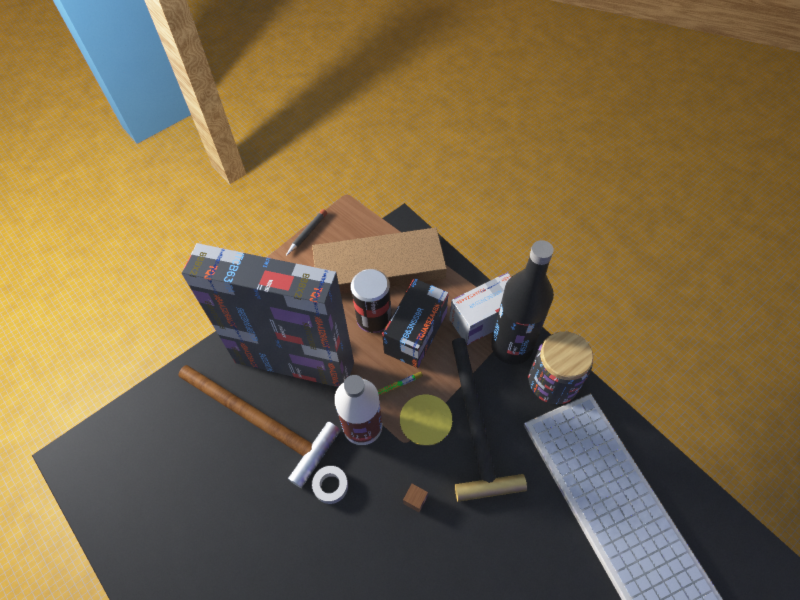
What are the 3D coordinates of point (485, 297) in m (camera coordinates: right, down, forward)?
(0.151, -0.004, 1.067)

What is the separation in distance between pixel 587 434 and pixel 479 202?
1.492 m

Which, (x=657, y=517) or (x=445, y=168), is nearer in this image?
(x=657, y=517)

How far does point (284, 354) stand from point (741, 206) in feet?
6.768

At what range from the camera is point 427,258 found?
1158 mm

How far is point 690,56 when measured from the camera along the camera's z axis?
9.126ft

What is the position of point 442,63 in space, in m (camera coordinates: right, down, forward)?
(0.196, -1.093, 2.789)

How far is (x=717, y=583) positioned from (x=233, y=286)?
82.8cm

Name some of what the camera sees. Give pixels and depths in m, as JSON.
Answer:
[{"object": "box", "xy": [415, 323], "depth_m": 1.037}, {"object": "marker", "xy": [307, 230], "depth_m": 1.225}]

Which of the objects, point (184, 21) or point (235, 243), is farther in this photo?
point (235, 243)

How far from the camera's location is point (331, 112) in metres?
2.636

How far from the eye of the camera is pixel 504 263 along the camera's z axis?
2.214 m

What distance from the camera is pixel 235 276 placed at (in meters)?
0.831

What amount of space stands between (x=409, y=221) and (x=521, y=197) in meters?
1.235

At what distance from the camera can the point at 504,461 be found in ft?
3.255

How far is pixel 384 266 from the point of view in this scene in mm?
1151

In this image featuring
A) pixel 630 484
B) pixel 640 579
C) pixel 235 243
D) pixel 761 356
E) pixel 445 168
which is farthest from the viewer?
pixel 445 168

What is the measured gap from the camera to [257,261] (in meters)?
0.843
